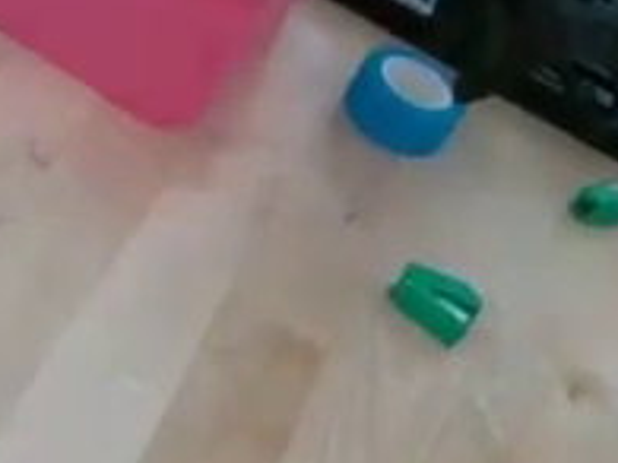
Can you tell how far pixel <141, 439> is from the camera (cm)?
35

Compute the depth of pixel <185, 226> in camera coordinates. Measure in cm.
45

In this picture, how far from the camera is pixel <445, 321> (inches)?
18

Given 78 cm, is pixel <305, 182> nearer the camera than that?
Yes.

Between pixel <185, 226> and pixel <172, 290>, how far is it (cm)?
4

